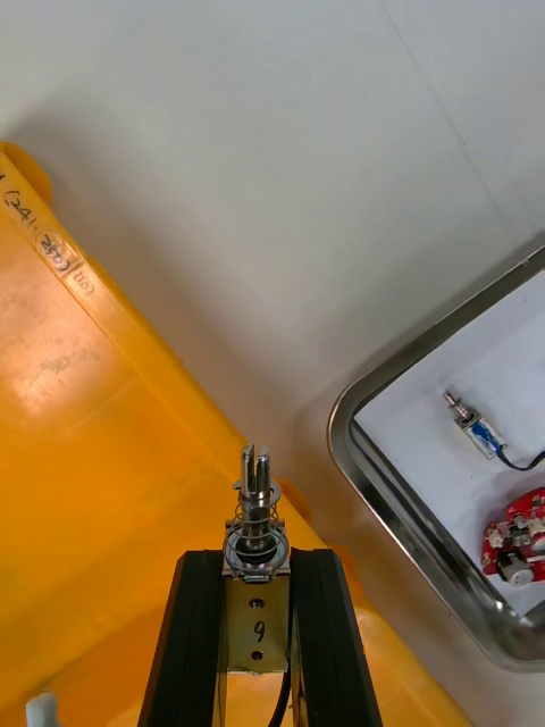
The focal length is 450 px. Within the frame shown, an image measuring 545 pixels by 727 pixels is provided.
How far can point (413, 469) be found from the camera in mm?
292

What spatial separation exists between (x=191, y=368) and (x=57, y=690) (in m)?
0.248

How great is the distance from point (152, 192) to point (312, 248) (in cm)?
9.6

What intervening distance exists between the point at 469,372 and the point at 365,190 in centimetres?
13.0

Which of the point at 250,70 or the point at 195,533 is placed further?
the point at 195,533

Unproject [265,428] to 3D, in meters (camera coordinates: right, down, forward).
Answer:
(0.002, 0.048, 0.284)

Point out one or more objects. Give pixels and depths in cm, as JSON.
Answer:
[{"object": "yellow plastic bin", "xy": [102, 476], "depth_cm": 28.3}]

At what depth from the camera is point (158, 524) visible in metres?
0.293

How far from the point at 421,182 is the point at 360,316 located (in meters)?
0.084

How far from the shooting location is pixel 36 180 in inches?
9.01

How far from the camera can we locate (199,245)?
257mm

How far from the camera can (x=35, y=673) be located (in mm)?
314

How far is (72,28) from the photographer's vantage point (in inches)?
9.03

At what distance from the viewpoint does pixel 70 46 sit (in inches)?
9.10

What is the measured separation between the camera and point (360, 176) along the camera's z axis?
0.829 ft

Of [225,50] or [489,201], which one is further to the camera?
[489,201]

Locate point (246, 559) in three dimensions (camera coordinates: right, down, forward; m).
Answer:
(-0.003, 0.044, 0.094)
